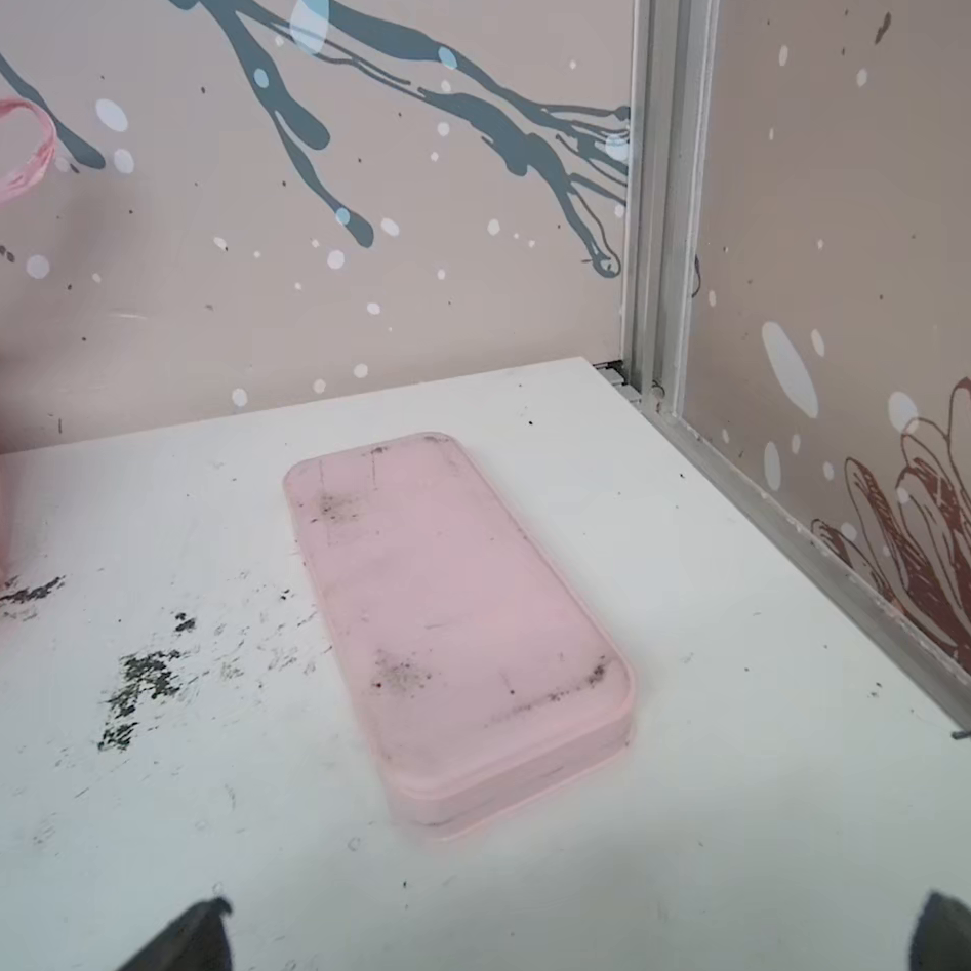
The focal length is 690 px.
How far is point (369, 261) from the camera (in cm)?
44.6
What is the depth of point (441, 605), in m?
0.259
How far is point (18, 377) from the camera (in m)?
0.402
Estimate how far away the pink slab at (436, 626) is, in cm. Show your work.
True size ≈ 8.6 cm
Opposite edges: (340, 662), (562, 580)
Size in the image = sqrt((562 - 340)^2 + (662 - 580)^2) = 237 px
Distance = focal length * true size / size in the image = 690 * 8.6 / 237 = 25.0 cm
